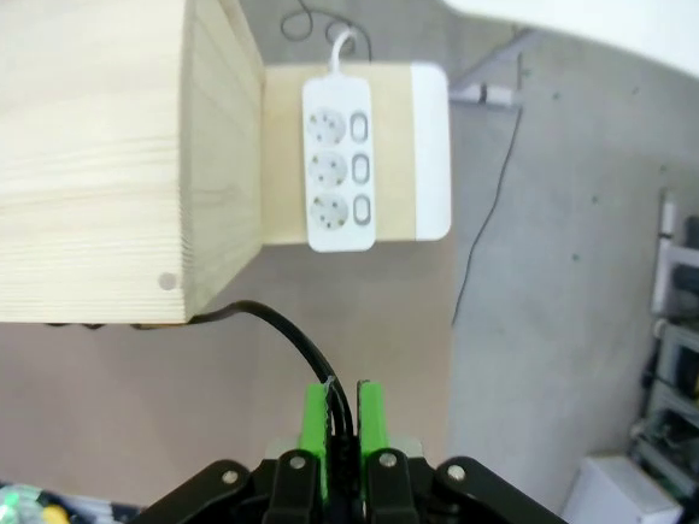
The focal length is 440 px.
the white power strip at 336,99 depth from viewpoint: 40.4 centimeters.
object width the white power strip at 336,99: 6.7 centimeters.
